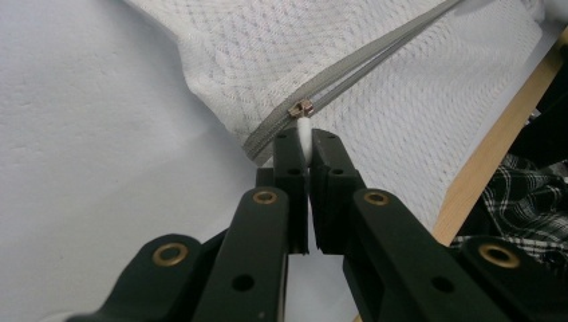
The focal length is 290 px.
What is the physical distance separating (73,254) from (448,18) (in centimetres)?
29.3

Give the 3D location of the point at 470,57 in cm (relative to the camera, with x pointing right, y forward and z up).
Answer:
(15.5, 23.9, 8.6)

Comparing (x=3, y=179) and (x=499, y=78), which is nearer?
(x=3, y=179)

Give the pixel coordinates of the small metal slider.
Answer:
[300, 106]

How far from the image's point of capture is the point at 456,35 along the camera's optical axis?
238 millimetres

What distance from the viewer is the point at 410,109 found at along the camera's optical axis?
0.650 ft

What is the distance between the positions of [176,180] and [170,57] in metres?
0.064

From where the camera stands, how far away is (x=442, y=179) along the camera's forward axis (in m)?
0.191

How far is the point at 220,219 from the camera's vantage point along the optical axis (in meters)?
0.126

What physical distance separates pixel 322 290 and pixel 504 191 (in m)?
0.245

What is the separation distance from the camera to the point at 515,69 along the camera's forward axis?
10.61 inches

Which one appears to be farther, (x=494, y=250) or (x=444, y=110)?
(x=444, y=110)

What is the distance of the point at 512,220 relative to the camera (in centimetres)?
28.1

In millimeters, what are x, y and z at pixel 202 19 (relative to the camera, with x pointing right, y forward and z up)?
(-43, 153, 75)

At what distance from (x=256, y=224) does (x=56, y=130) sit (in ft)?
0.324

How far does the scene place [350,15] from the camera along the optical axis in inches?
7.48

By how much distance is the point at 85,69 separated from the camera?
12.6 cm

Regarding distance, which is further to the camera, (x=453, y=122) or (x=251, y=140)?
(x=453, y=122)
